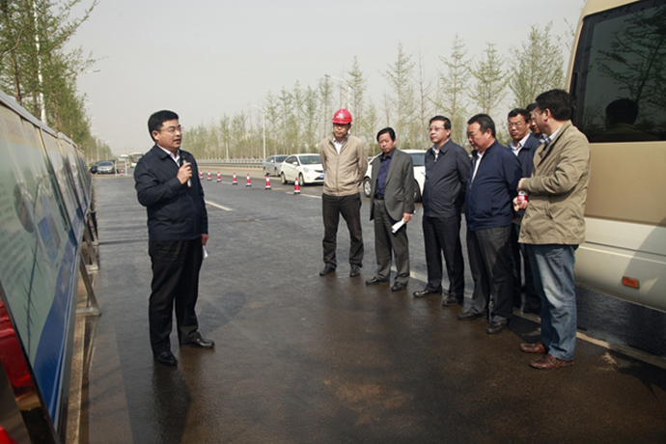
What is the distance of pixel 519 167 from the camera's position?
4.62 meters

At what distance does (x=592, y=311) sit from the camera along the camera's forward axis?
527 cm

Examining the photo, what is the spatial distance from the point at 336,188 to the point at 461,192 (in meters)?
1.82

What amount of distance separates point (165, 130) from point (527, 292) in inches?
156

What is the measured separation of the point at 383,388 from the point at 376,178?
3.09 metres

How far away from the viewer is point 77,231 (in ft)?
17.9

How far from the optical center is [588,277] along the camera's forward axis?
415cm

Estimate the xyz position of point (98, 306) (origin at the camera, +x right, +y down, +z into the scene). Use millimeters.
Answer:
(-2601, 938, 5605)

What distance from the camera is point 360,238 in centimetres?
681

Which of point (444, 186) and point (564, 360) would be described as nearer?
point (564, 360)

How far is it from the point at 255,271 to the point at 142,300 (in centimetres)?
177

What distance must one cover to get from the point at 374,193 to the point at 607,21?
3.01 m

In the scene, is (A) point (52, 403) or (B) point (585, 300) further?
(B) point (585, 300)

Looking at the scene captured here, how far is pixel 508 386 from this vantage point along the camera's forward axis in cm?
358

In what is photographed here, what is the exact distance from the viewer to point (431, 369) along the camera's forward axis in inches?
153

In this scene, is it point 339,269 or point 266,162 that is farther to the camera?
point 266,162

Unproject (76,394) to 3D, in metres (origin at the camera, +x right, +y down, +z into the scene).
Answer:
(-1.80, 1.21, 3.55)

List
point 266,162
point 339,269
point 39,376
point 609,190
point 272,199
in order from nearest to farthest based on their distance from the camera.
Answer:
point 39,376
point 609,190
point 339,269
point 272,199
point 266,162

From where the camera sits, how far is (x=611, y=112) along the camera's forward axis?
3.97 metres

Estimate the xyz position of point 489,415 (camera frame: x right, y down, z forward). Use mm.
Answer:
(990, 1222, 3186)

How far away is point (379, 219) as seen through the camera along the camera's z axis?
6.21 meters

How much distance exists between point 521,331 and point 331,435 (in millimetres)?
2475

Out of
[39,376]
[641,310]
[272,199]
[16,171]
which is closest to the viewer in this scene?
[39,376]
